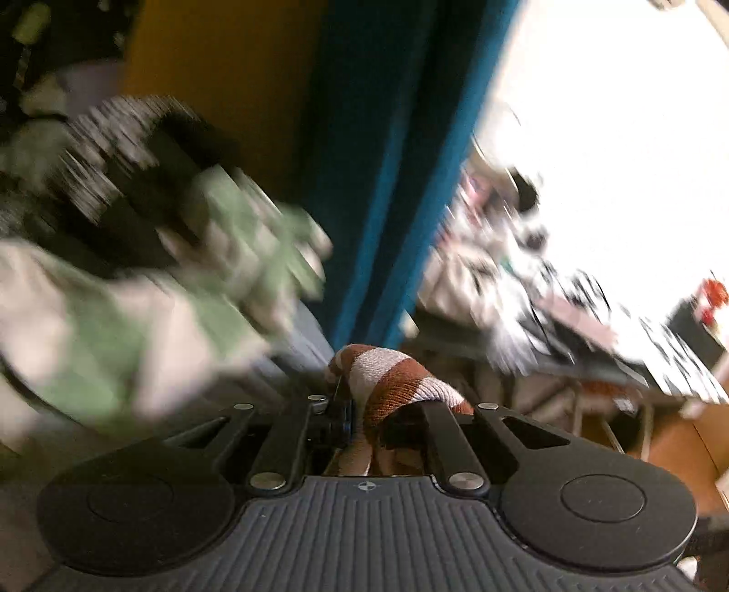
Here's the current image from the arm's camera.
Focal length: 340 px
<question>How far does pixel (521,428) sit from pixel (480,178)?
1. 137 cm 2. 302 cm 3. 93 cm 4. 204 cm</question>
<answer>3</answer>
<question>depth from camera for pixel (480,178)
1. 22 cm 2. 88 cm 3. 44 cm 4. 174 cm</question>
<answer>2</answer>
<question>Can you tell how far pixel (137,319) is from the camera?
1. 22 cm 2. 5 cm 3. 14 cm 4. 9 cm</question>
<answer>3</answer>
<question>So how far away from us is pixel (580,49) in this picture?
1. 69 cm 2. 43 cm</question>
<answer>1</answer>
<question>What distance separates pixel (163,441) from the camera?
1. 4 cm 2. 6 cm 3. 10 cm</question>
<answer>2</answer>
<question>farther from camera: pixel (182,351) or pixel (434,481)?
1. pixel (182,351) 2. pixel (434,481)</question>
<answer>1</answer>
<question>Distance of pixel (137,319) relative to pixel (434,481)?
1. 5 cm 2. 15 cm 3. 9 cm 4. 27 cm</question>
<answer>2</answer>
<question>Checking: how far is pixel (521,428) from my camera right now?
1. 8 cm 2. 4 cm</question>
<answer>1</answer>
